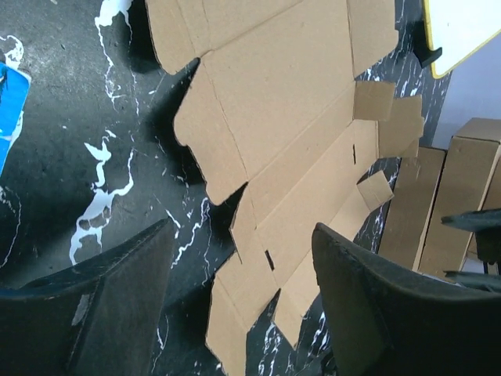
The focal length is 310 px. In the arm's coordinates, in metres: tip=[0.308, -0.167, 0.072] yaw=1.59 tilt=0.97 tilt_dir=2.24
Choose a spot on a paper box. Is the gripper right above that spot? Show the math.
Paper box: pixel (275, 119)
Going straight down, the gripper lands at: (170, 199)
Gap right in the image ≈ 0.100 m
Gap up in the image ≈ 0.039 m
Image right, in the arm's axes = (cos(yaw), sin(yaw)) = (cos(1.59), sin(1.59)) = (-0.019, 1.000)
Image up, in the arm's axes = (-sin(yaw), cos(yaw)) = (-1.000, -0.019)
Move = gap right · image right + gap up · image up = 0.100 · (-0.019, 1.000) + 0.039 · (-1.000, -0.019) = (-0.041, 0.099) m
Target = tip + move = (0.308, -0.167) + (-0.041, 0.099) = (0.267, -0.068) m
Distance to move = √((-0.041)² + 0.099²) = 0.107 m
Lined up (within 0.02 m)? 0.107 ≥ 0.02, so no
